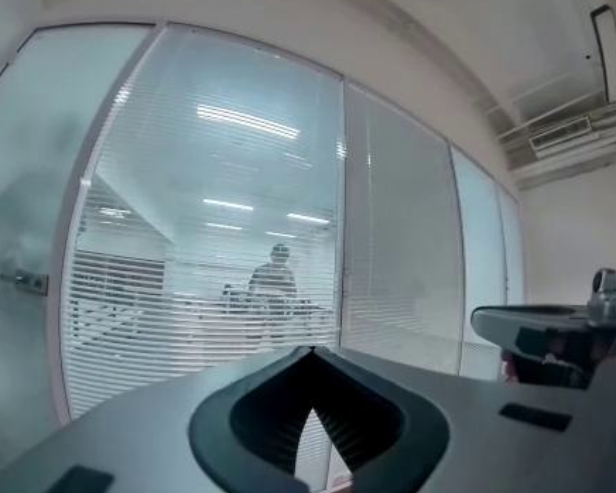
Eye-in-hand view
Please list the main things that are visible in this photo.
Gripper jaws, glass partitions, blinds, ceiling lights, a door handle, a blurred figure

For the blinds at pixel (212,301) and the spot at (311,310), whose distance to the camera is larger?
the spot at (311,310)

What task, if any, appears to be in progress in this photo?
No clear task; the gripper appears idle.

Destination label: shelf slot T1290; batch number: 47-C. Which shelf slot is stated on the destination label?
Shelf slot T1290

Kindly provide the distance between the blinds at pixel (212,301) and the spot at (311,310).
around 354mm

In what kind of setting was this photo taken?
It was taken indoors, in what appears to be an office-like space with glass partition walls.

